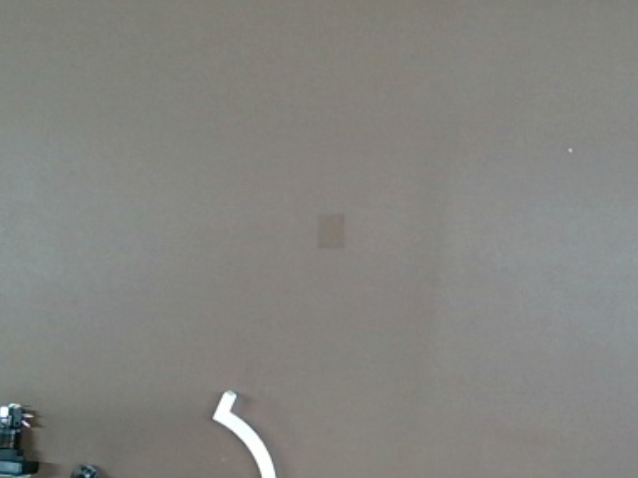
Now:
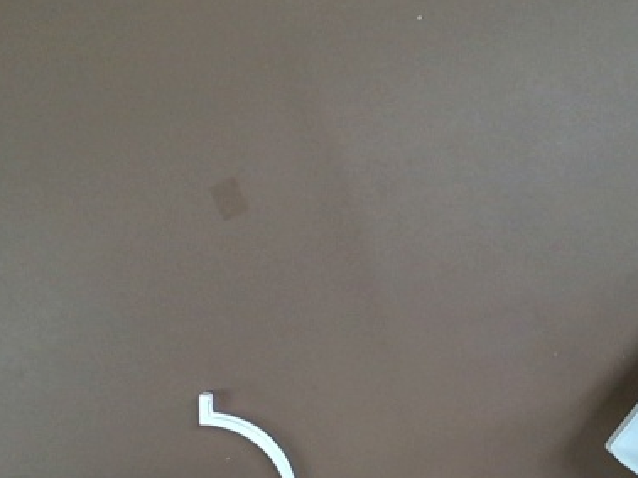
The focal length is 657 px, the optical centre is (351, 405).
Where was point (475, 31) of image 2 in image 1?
[614, 182]
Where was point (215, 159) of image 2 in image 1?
[334, 191]
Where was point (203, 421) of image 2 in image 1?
[217, 416]
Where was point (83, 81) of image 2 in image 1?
[250, 74]
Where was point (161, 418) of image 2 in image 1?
[180, 395]
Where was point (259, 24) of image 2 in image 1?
[426, 93]
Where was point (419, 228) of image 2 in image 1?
[487, 332]
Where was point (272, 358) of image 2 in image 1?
[304, 388]
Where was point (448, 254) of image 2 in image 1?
[503, 366]
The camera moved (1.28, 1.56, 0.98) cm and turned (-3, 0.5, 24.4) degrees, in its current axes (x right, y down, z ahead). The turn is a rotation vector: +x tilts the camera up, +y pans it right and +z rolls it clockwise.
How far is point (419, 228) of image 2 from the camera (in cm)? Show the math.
Same point in image 1: (487, 332)
Lens distortion: small
Without the rotation = (487, 332) rotated by (3, -0.5, -24.4) degrees = (433, 249)
Disparity in y = 249 − 228 = 21 px
Pixels from centre = 249 − 405 = -156 px
Depth = (focal length × move down − pixels from centre × move ahead) / disparity = (657 × 1.56 − (-156) × 0.98) / 21 = (1024.92 − (-152.88)) / 21 = 1177.8 / 21 = 56.1 cm
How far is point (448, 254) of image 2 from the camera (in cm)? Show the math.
Same point in image 1: (503, 366)
Lens distortion: small
Without the rotation = (503, 366) rotated by (3, -0.5, -24.4) degrees = (461, 274)
Disparity in y = 274 − 254 = 20 px
Pixels from centre = 274 − 405 = -131 px
Depth = (focal length × move down − pixels from centre × move ahead) / disparity = (657 × 1.56 − (-131) × 0.98) / 20 = (1024.92 − (-128.38)) / 20 = 1153.3 / 20 = 57.7 cm
